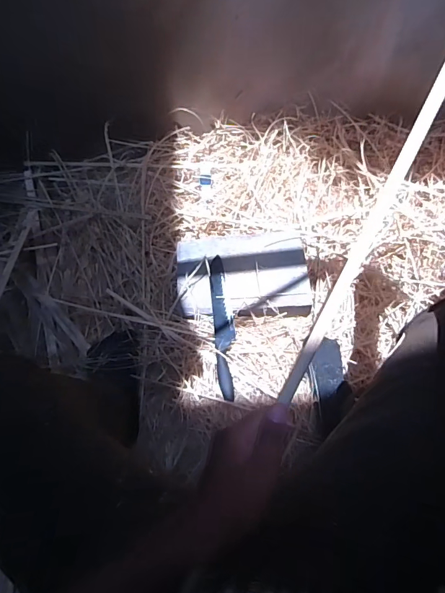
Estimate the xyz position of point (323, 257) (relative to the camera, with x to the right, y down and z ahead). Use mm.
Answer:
(237, -91, 930)

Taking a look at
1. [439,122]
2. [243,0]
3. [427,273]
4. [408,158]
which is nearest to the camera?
[408,158]

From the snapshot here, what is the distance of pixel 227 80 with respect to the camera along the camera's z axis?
0.968 metres

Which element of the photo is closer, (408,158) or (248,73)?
(408,158)

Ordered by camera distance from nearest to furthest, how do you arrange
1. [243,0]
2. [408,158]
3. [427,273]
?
[408,158]
[243,0]
[427,273]

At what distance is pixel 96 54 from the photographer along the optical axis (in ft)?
3.094

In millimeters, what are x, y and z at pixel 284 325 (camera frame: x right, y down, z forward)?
(135, 64, 870)

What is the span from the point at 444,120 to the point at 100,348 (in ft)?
3.568

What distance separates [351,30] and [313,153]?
0.889 feet

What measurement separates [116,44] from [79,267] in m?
0.524

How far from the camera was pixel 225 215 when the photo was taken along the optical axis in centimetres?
97.8

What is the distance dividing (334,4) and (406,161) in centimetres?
65.6

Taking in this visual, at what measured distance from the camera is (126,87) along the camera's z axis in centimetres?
99.8

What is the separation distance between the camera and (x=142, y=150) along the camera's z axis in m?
1.049

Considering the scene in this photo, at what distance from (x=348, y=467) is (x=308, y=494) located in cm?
5.1

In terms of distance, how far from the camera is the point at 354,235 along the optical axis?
0.965 m

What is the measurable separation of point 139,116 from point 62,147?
22.6 cm

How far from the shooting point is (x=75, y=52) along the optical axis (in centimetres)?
94.1

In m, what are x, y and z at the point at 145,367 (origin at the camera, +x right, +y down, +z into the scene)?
(-0.163, 0.152, 0.843)

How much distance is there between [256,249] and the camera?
871 mm

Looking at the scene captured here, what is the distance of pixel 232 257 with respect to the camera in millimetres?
871

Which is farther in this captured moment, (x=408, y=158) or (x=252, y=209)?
(x=252, y=209)

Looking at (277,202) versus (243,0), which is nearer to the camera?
(243,0)
